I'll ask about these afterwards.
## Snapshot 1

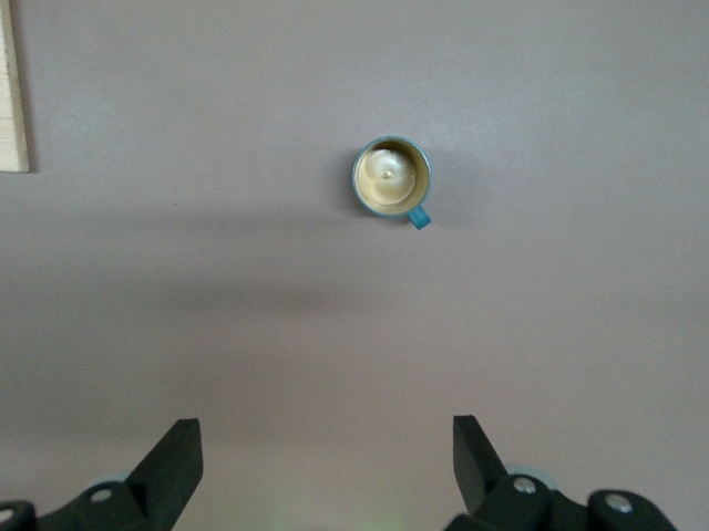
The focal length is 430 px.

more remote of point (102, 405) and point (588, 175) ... point (102, 405)
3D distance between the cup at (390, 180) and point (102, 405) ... 20.5 inches
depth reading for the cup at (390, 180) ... 21.1 inches
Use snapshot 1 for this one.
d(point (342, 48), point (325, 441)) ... 20.7 inches
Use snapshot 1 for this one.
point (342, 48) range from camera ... 19.8 inches
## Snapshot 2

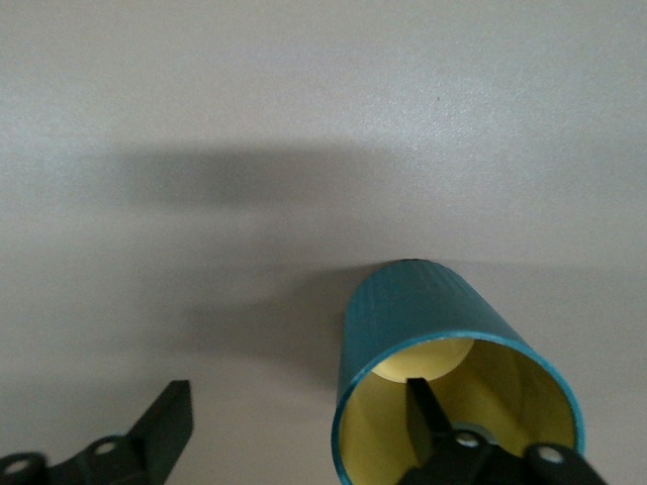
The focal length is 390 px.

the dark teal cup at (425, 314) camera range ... 5.6 inches
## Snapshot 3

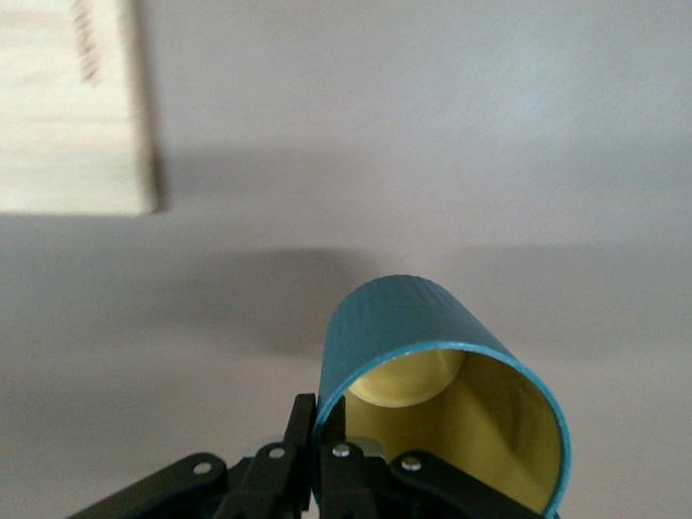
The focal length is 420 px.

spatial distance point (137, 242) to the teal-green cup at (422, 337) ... 10.2 inches
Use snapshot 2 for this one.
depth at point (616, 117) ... 7.3 inches
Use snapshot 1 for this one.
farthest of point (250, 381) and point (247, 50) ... point (250, 381)
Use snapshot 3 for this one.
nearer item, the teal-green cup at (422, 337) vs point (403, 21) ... the teal-green cup at (422, 337)
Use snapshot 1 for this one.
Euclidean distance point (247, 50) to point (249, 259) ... 10.0 inches
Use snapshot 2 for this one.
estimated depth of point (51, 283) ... 8.8 inches
